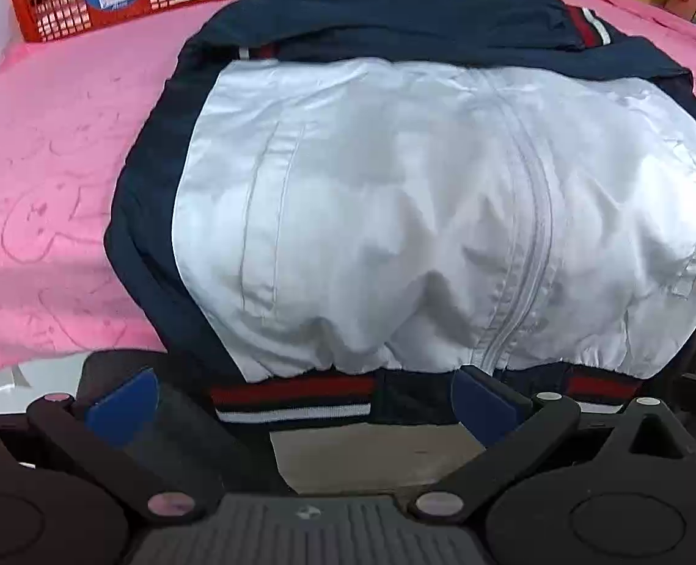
the spot at pixel (527, 345) distance from lens ... 10.4 inches.
camera distance the spot at pixel (10, 79) minus the spot at pixel (405, 25) ... 4.5 inches.
which farther the spot at pixel (522, 80) or the spot at pixel (162, 360) ... The spot at pixel (522, 80).
camera-to-spot at pixel (241, 291) distance ... 8.7 inches.
distance camera to the spot at pixel (658, 390) ... 11.2 inches.
line length the spot at pixel (10, 79) to the spot at pixel (658, 390) ... 31.0 inches.
